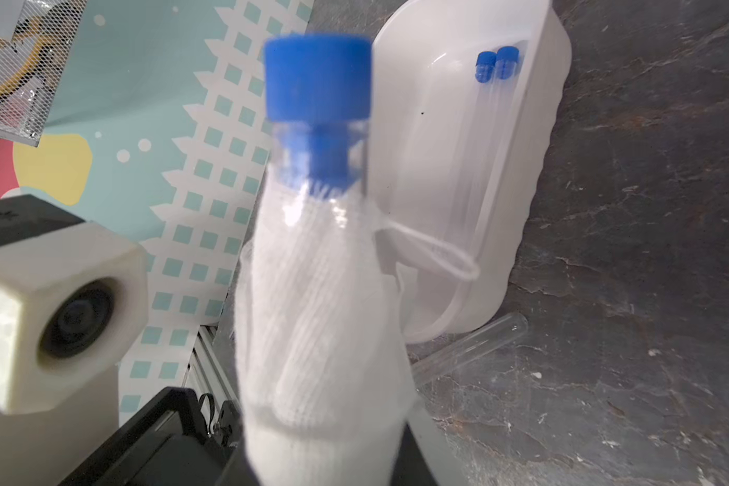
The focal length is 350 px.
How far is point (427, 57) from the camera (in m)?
0.340
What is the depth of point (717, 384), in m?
0.157
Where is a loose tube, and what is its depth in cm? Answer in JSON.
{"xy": [474, 342], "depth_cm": 24.8}
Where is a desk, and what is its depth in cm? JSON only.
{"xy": [671, 269], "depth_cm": 17.8}
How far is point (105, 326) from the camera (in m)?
0.091
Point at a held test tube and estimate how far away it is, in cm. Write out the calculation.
Location: (319, 143)
Endpoints: (266, 116), (369, 116)
Size in pixels = 369 - 266 = 103 px
True size ≈ 1.6 cm
Distance = focal length · true size / size in pixels = 350 · 1.6 / 103 = 5.4 cm
